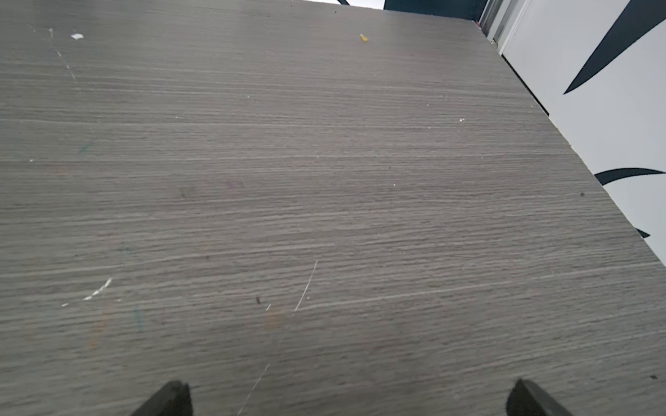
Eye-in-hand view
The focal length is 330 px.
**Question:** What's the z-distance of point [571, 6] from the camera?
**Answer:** approximately 34.8 cm

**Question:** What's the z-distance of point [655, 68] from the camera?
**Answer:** approximately 27.0 cm

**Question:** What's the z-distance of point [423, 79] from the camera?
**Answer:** approximately 31.2 cm

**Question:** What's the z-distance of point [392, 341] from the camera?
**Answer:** approximately 15.8 cm

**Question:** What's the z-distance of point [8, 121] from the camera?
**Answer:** approximately 20.9 cm

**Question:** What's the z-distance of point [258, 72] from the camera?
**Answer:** approximately 27.9 cm

